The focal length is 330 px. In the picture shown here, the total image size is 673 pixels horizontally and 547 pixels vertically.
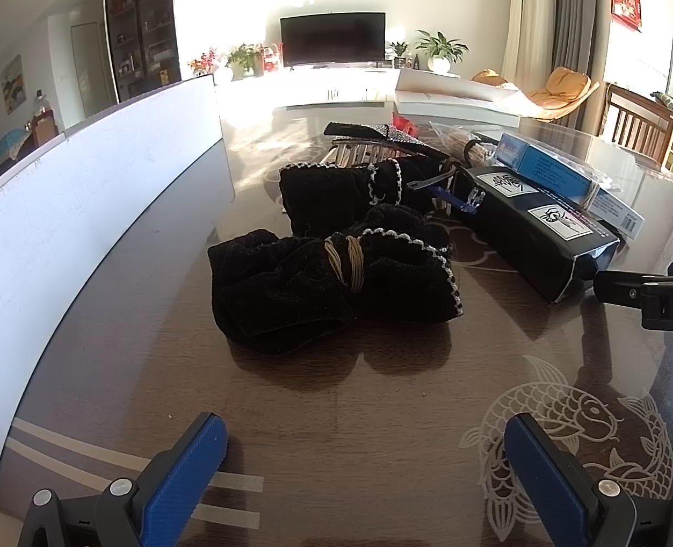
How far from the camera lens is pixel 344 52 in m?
2.48

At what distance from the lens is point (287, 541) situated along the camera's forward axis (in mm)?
79

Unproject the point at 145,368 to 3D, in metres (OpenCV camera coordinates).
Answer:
(-0.094, 0.042, 0.138)

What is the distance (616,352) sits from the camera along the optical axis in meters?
0.12

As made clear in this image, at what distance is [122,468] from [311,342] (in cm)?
10.3

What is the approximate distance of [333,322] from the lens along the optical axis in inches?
5.19

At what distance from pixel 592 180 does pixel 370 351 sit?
0.648 feet

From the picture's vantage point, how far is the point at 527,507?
3.06 inches

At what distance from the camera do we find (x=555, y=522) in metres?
0.05

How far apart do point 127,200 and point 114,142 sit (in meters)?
0.06

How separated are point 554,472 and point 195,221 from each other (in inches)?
10.36

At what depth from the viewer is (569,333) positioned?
135 millimetres

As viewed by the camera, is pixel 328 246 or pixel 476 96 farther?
pixel 476 96

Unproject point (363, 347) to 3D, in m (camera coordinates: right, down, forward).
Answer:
(0.011, 0.032, 0.139)

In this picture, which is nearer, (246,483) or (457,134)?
(246,483)

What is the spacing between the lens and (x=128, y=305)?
0.17 meters

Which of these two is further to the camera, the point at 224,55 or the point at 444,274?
the point at 224,55
